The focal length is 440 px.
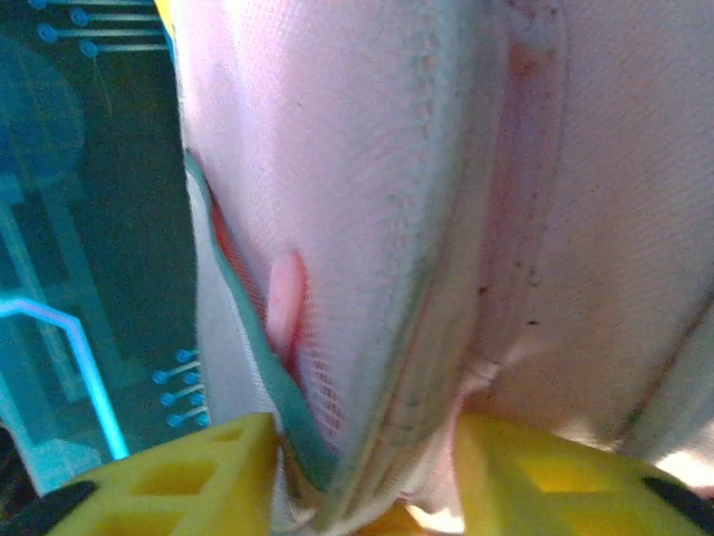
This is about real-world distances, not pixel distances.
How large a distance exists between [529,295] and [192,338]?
664mm

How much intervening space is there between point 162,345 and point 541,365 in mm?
655

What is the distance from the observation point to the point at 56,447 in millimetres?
576

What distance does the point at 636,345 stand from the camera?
6.7 centimetres

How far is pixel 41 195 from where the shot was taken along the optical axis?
541 millimetres

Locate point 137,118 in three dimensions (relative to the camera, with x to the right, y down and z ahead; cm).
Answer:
(-30.2, -21.0, 59.2)

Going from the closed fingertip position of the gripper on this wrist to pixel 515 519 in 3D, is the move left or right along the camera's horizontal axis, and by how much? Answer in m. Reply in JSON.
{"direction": "right", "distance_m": 0.019}

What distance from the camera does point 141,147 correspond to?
1.963 ft

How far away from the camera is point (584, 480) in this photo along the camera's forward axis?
66mm

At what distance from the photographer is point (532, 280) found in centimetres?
6.5

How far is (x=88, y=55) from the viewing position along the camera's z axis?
553 mm

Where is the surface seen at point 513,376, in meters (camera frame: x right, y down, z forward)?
(0.026, 0.017, 0.073)

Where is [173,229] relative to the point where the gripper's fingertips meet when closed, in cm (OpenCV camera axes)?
(-27.1, -9.7, 54.0)

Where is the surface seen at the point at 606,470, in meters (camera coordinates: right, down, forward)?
(0.037, 0.030, 0.065)

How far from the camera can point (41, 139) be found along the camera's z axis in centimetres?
53.5

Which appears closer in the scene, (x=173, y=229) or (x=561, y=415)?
(x=561, y=415)

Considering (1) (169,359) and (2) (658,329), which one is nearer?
(2) (658,329)

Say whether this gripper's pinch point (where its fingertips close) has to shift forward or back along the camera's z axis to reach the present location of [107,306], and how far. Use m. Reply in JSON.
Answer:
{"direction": "forward", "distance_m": 0.501}

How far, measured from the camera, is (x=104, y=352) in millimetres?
596

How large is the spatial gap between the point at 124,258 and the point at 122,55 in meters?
0.270

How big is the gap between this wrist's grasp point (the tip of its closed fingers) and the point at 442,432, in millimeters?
22

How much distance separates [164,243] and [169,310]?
0.322 ft

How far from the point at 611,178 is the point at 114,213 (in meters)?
0.645

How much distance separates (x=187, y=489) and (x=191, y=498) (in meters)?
0.014

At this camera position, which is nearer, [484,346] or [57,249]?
[484,346]
